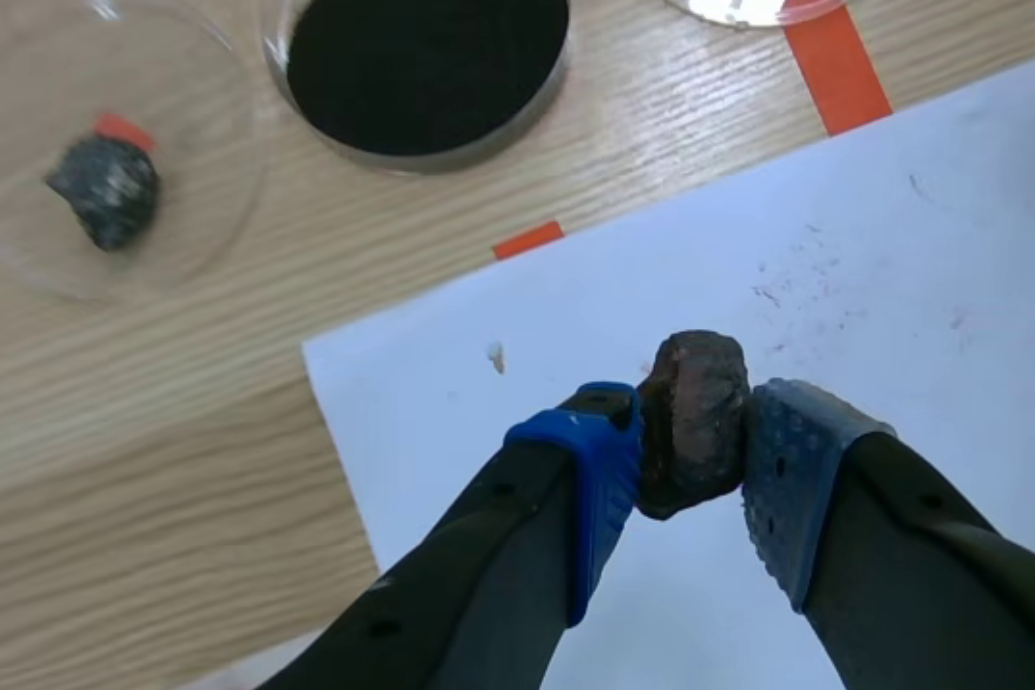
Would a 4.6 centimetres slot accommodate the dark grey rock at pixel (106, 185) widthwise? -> yes
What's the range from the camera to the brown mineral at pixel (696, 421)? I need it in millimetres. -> 147 millimetres or so.
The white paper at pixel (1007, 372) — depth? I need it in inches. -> Looks like 8.1 inches.
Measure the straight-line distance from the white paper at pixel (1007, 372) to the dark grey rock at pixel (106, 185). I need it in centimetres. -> Estimated: 24.4 centimetres.
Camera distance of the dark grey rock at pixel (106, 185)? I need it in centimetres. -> I'd estimate 19.6 centimetres.
